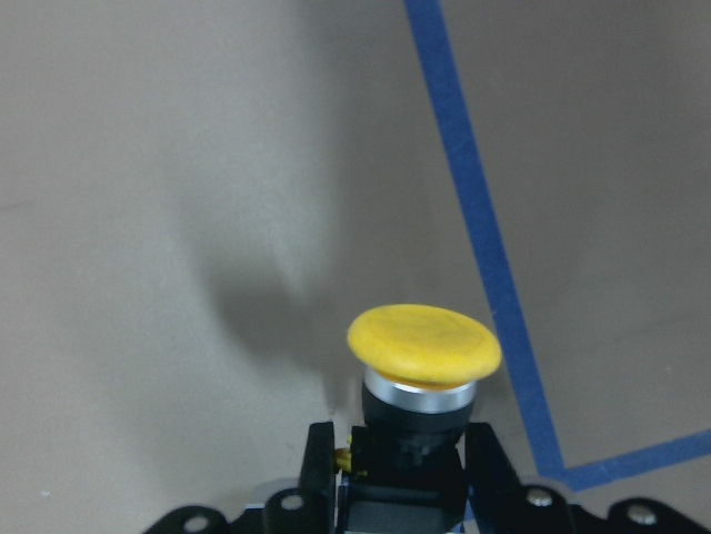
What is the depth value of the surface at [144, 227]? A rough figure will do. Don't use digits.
one hundred seventy millimetres
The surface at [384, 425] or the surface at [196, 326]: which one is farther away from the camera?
the surface at [196, 326]
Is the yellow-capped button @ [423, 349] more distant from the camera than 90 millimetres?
yes
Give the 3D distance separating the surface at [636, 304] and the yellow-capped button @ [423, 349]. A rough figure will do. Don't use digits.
ninety millimetres
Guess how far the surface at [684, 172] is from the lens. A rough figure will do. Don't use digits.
one hundred sixty-five millimetres
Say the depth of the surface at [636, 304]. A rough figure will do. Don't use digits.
one hundred seventy-five millimetres
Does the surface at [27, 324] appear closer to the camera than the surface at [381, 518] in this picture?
no
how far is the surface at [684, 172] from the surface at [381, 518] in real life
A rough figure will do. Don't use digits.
one hundred forty-two millimetres
